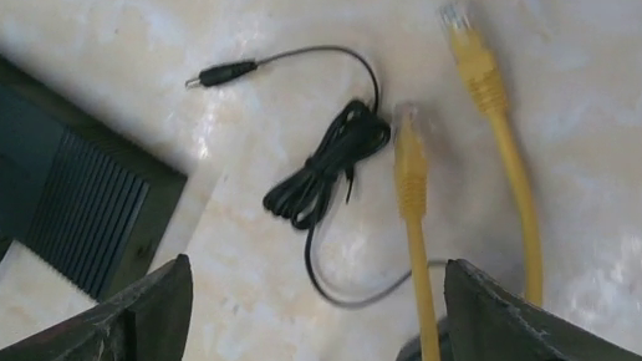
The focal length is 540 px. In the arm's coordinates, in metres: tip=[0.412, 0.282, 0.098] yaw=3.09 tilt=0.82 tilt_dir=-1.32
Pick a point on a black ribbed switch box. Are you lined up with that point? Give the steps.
Black ribbed switch box: pixel (70, 187)
Where the gripper would land, going straight down: (378, 229)
Error right in the image ≈ -0.133 m
Error up in the image ≈ 0.015 m
Image right, in the arm's axes = (cos(yaw), sin(yaw)) = (cos(3.09), sin(3.09)) = (-0.999, 0.052)
Image up, in the arm's axes = (-sin(yaw), cos(yaw)) = (-0.052, -0.999)
Move = error right · image right + error up · image up = -0.133 · (-0.999, 0.052) + 0.015 · (-0.052, -0.999) = (0.132, -0.022) m
New position = tip + move = (0.412, 0.282) + (0.132, -0.022) = (0.544, 0.260) m
Length of the move = √(0.132² + (-0.022)²) = 0.134 m
Lined up (within 0.02 m)? 0.134 ≥ 0.02, so no
